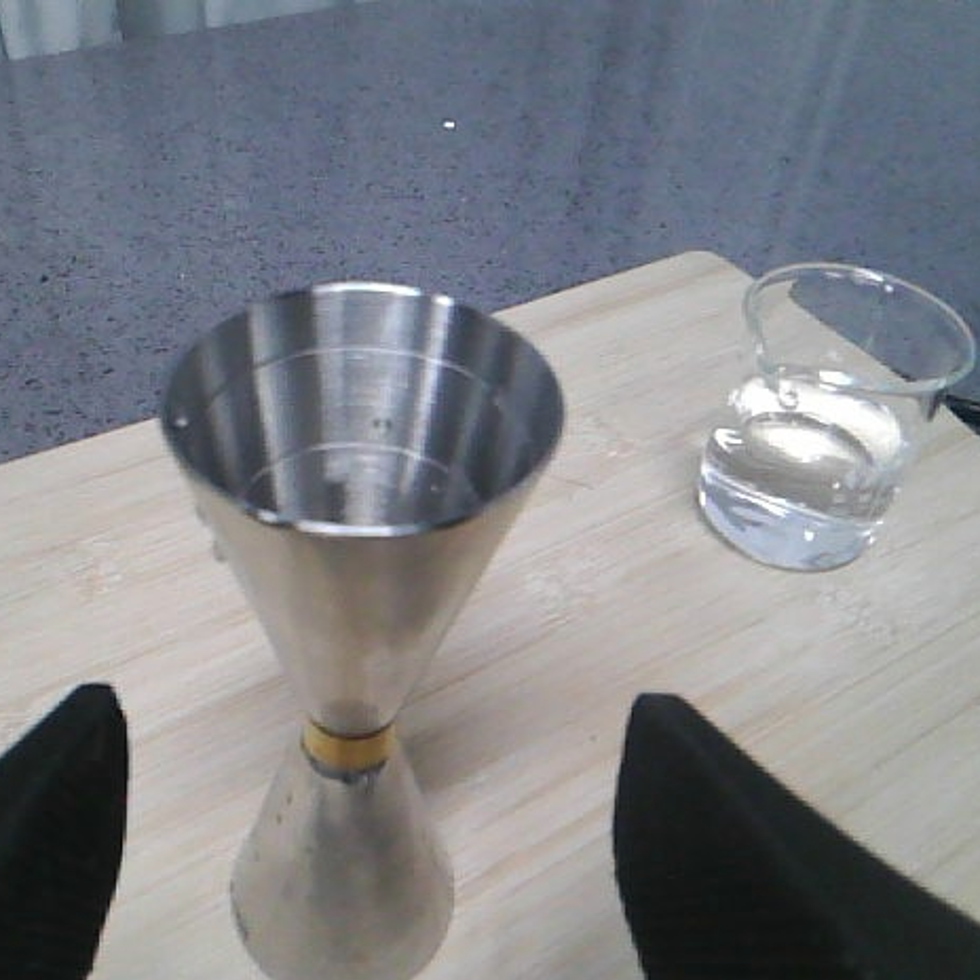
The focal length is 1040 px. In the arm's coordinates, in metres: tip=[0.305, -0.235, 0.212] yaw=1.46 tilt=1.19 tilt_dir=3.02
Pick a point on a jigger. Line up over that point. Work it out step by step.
Jigger: pixel (355, 634)
Where the gripper would land: below the image
Offset right in the image ≈ -0.003 m
Offset up in the image ≈ 0.011 m
Image right, in the arm's axes = (cos(yaw), sin(yaw)) = (cos(1.46), sin(1.46)) = (0.111, 0.994)
Image up, in the arm's axes = (-sin(yaw), cos(yaw)) = (-0.994, 0.111)
Move = offset right × image right + offset up × image up = -0.003 × (0.111, 0.994) + 0.011 × (-0.994, 0.111) = (-0.011, -0.002) m
Target = tip + move = (0.305, -0.235) + (-0.011, -0.002) = (0.294, -0.237) m
Length of the move = √((-0.011)² + (-0.002)²) = 0.011 m
Already lined up (within 0.02 m)? 0.011 < 0.02, so yes
